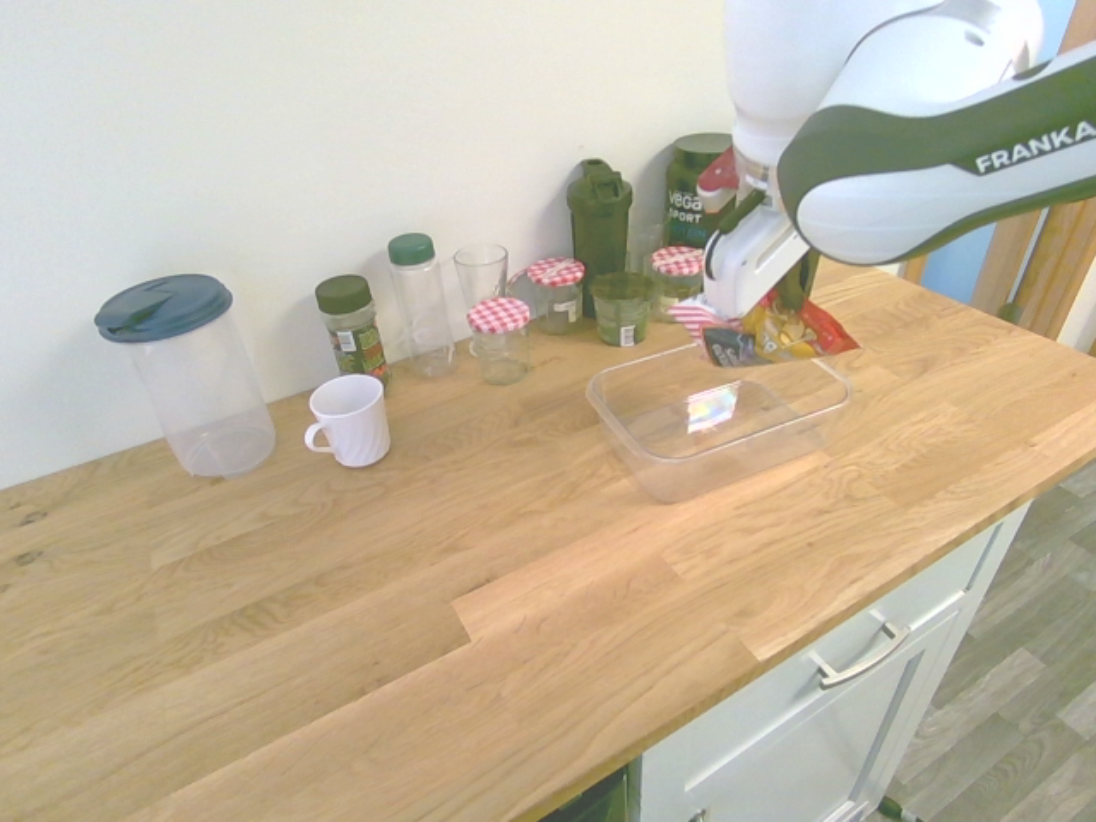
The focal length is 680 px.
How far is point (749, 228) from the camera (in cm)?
51.5
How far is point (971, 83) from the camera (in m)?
0.344
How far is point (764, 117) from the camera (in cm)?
44.6
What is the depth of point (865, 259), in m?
0.383
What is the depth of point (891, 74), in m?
0.350
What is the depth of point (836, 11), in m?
0.381
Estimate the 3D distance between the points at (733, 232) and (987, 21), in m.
0.194
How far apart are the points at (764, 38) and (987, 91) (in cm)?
14.1
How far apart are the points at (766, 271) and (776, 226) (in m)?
0.041
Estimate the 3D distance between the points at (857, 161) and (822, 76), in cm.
10.7
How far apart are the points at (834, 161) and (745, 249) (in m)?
0.162
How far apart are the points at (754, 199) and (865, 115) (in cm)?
16.6
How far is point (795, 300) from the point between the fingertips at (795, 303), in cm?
2.8
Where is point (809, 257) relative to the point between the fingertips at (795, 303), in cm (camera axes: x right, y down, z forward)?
-1.1, -3.1, -6.4
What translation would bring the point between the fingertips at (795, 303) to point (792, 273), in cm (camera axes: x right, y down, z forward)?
-2.8, -1.6, -7.0
